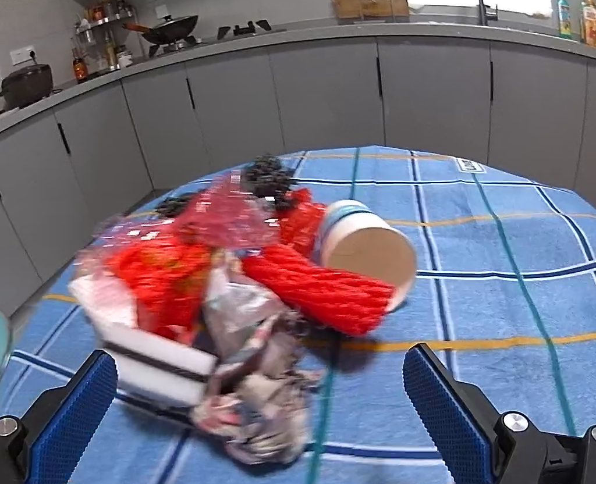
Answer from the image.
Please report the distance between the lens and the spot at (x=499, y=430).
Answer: 2.6 inches.
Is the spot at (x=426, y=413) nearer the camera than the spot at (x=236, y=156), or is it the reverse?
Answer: The spot at (x=426, y=413).
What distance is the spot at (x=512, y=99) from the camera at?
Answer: 43.0 inches.
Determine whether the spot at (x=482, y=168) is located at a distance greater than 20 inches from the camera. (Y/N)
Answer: N.
